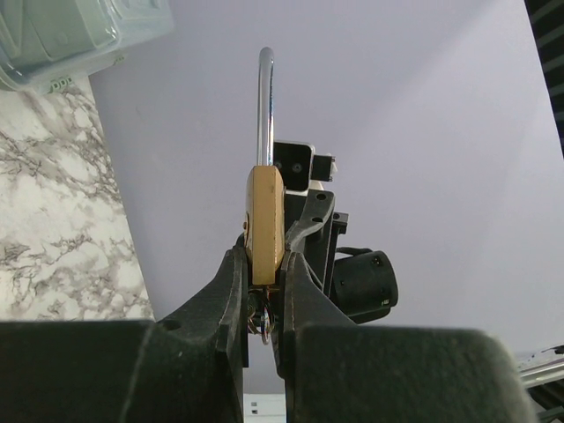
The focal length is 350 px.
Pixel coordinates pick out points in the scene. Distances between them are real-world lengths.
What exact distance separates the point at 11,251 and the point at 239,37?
59.0cm

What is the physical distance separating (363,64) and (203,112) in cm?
35.8

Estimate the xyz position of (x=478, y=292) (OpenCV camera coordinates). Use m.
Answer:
(0.423, 0.166, 0.746)

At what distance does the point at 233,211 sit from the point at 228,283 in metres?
0.662

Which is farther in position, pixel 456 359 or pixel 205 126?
pixel 205 126

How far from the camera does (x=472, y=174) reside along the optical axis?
28.79 inches

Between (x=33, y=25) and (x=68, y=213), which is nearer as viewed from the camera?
(x=33, y=25)

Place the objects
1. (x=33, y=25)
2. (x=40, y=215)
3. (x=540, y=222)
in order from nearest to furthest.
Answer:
1. (x=33, y=25)
2. (x=40, y=215)
3. (x=540, y=222)

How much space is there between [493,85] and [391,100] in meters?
0.214

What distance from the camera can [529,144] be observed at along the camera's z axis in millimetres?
723

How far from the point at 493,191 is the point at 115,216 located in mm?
782

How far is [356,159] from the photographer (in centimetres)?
74.0

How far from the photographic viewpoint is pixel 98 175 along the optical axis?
2.138 feet

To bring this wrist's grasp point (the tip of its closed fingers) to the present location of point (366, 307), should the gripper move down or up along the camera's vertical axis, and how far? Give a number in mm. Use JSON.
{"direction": "down", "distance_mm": 66}

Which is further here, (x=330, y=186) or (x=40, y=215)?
(x=330, y=186)

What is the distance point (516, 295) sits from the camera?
2.443 ft

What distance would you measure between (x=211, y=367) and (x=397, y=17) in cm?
83.7

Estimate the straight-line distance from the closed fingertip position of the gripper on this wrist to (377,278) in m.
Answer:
0.194

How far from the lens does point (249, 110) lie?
2.451 feet

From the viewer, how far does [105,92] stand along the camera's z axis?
29.35 inches

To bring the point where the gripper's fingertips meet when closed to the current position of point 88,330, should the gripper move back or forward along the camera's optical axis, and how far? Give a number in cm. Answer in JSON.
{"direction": "back", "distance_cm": 11.6}

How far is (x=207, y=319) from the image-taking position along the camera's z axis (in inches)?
3.03

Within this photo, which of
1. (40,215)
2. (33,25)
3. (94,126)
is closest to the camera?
(33,25)

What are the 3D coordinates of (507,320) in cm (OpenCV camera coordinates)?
(48.7, 22.9, 74.9)

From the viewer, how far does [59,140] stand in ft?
1.815

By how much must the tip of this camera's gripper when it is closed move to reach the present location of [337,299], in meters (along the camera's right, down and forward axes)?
(0.053, 0.056, 0.160)

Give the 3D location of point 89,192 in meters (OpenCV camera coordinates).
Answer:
(-0.344, -0.041, 0.603)
